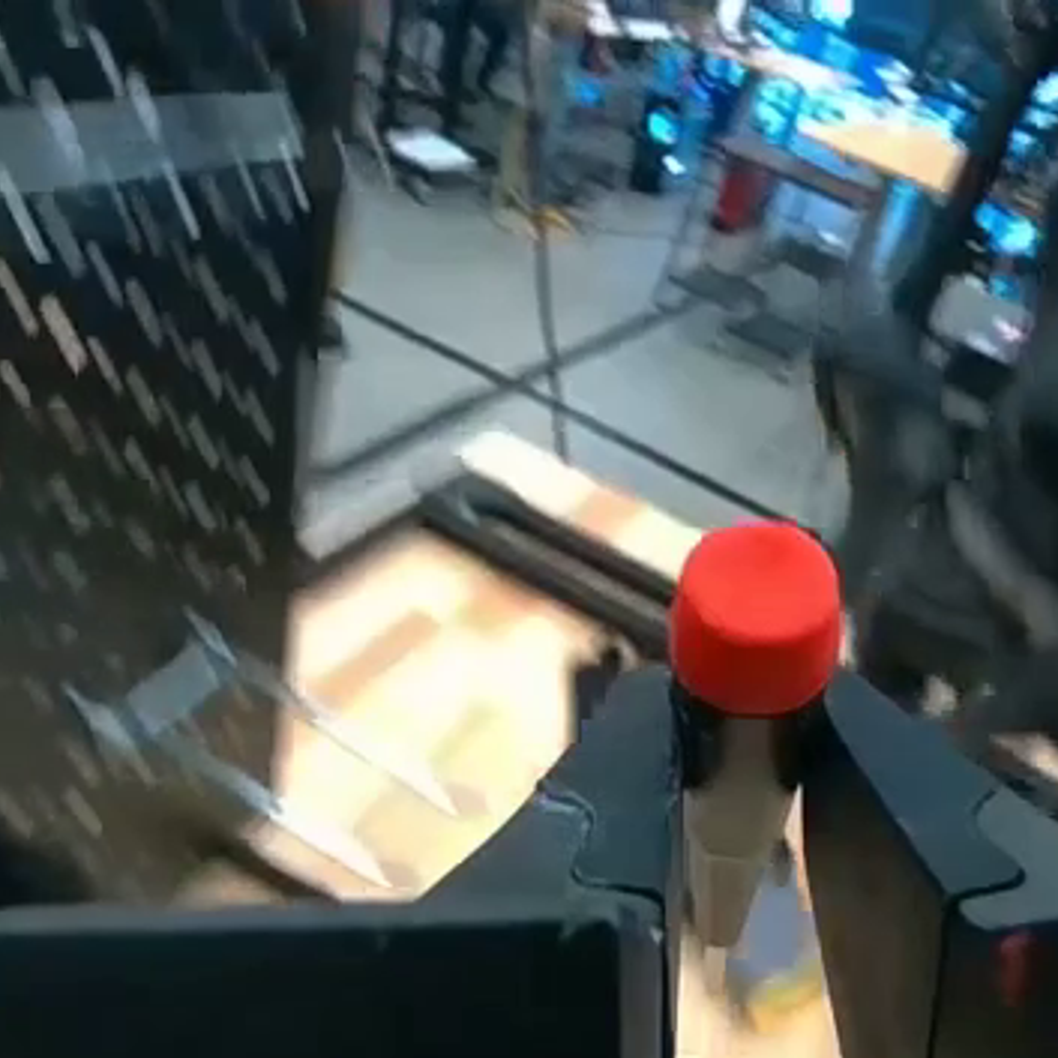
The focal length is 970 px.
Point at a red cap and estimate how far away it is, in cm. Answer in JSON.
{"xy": [756, 615], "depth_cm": 8.7}
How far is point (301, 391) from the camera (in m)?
0.34
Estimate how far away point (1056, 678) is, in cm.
26.6
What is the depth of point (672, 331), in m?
3.86
